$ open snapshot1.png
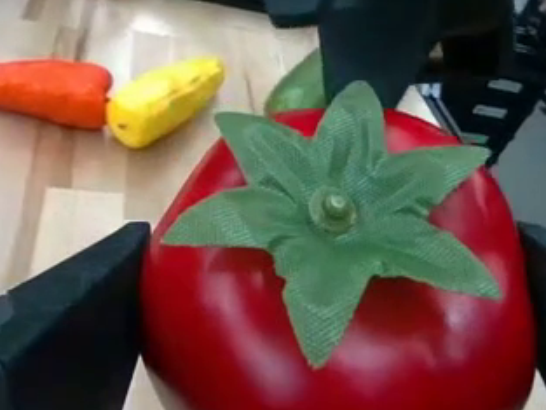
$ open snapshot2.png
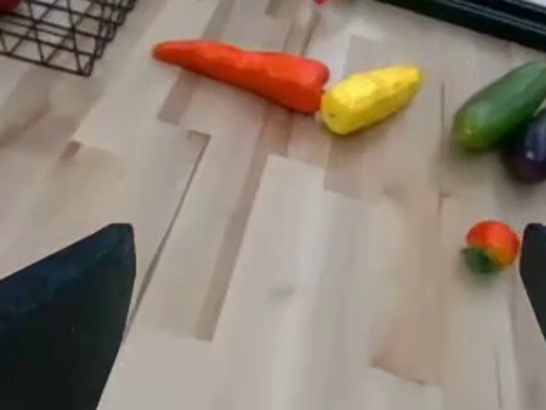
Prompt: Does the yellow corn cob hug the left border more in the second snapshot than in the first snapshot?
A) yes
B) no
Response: B

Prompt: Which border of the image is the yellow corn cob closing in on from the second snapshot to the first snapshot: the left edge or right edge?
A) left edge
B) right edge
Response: A

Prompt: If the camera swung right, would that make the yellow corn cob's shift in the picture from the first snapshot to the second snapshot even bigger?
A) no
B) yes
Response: A

